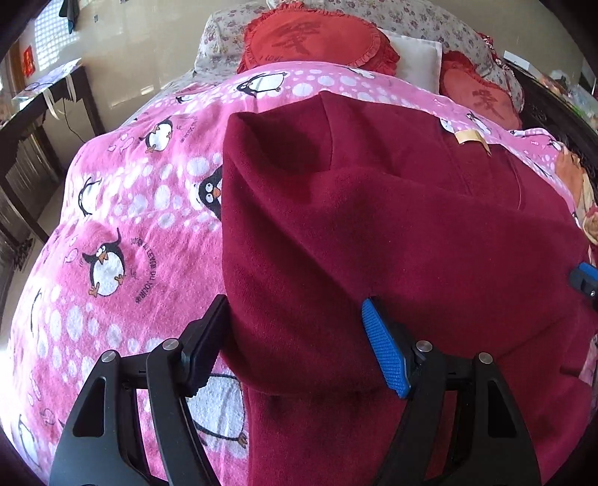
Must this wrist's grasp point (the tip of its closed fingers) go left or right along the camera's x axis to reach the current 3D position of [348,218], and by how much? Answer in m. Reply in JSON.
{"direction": "right", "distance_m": 0.027}

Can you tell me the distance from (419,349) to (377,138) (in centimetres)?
13.6

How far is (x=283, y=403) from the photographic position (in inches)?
3.65

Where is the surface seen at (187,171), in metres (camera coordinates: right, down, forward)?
(-0.085, -0.057, 0.160)

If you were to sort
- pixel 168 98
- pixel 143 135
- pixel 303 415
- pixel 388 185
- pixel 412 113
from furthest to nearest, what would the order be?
1. pixel 168 98
2. pixel 143 135
3. pixel 412 113
4. pixel 388 185
5. pixel 303 415

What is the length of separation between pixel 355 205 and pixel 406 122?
10.1 centimetres

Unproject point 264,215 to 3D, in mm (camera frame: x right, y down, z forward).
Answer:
(-16, -14, 116)

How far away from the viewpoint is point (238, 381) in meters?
0.110

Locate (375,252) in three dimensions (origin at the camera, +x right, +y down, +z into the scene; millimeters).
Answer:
(40, 4, 112)

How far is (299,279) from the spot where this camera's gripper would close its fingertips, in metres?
0.033

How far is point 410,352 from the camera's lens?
6.9cm

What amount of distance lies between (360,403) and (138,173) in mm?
236

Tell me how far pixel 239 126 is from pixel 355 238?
9.8 centimetres

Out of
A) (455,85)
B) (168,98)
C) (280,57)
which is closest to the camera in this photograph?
(168,98)

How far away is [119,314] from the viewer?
112 mm

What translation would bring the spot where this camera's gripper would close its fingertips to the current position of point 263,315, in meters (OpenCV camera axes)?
(-0.014, -0.003, -0.034)

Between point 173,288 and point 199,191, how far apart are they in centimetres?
7.3

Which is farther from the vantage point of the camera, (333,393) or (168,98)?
(168,98)

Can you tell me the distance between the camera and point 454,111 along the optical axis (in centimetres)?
22.0

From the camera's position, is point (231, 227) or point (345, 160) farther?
point (345, 160)

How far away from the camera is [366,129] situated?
14.1cm

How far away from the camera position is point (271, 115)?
14.3cm

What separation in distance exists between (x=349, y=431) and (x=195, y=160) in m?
0.206

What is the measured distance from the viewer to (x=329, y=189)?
0.121 m

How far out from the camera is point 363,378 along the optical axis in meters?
0.092

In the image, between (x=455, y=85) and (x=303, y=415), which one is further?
(x=455, y=85)

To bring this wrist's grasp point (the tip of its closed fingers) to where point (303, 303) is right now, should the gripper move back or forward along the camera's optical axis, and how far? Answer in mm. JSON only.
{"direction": "back", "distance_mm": 30}
